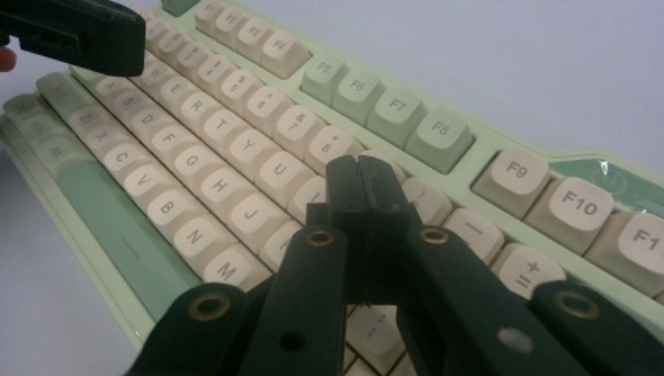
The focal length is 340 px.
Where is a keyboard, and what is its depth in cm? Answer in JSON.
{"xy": [171, 159], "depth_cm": 13.9}
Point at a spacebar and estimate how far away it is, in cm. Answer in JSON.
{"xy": [160, 278], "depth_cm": 11.5}
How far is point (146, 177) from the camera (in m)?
0.135
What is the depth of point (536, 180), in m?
0.101
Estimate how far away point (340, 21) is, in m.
0.221
